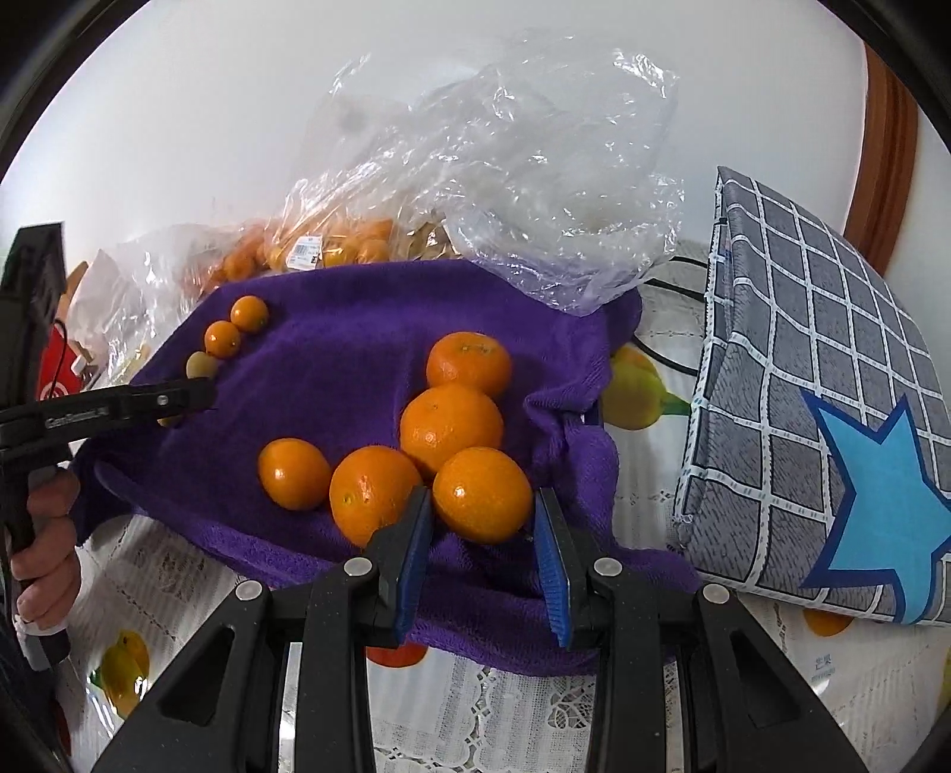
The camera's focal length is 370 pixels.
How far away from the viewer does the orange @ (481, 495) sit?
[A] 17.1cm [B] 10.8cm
B
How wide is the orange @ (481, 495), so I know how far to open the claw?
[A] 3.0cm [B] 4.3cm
A
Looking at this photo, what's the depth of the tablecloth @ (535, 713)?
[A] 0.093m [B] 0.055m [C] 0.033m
A
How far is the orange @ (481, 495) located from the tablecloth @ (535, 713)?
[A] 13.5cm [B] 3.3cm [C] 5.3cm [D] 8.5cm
D
